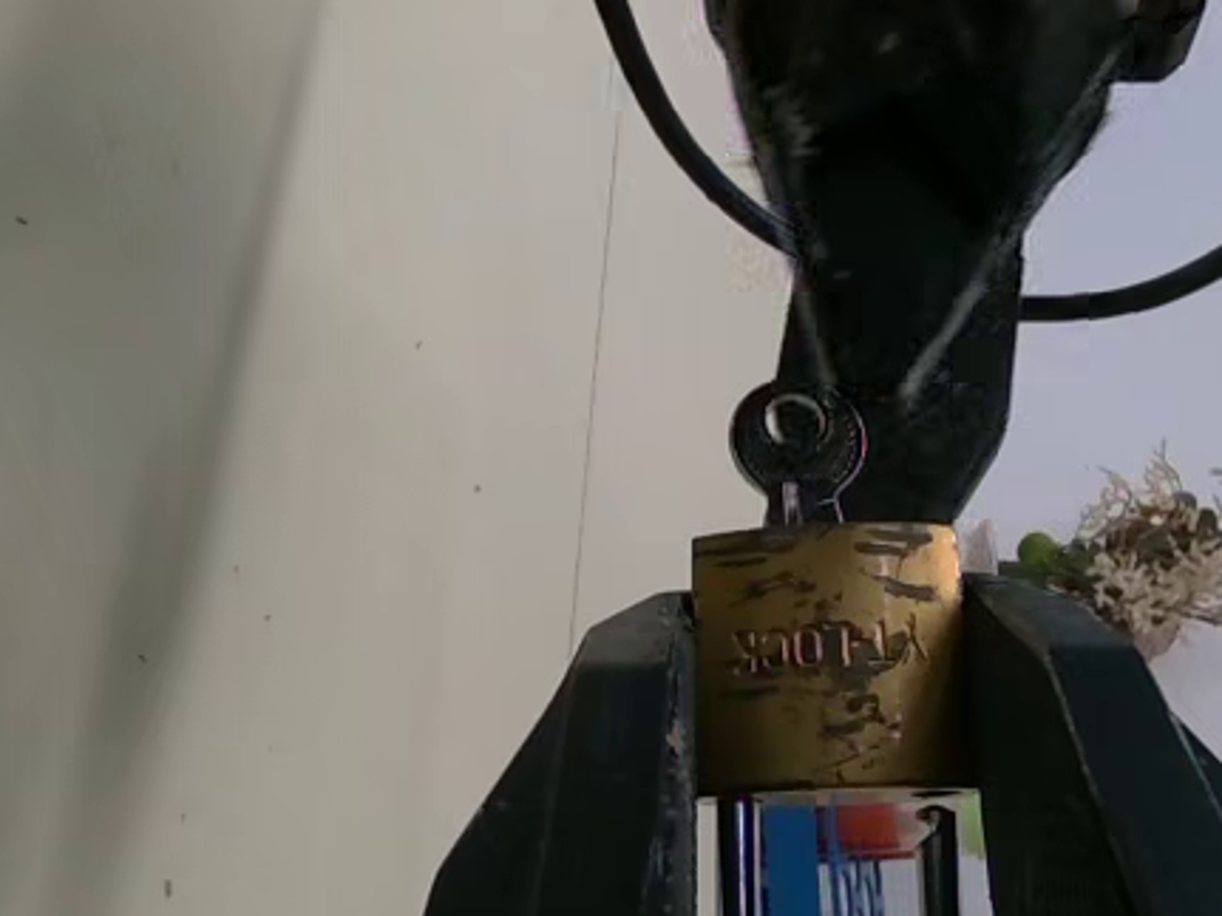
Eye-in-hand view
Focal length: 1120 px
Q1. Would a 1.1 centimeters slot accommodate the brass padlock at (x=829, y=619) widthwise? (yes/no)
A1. no

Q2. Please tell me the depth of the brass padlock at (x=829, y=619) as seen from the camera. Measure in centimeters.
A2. 9.3

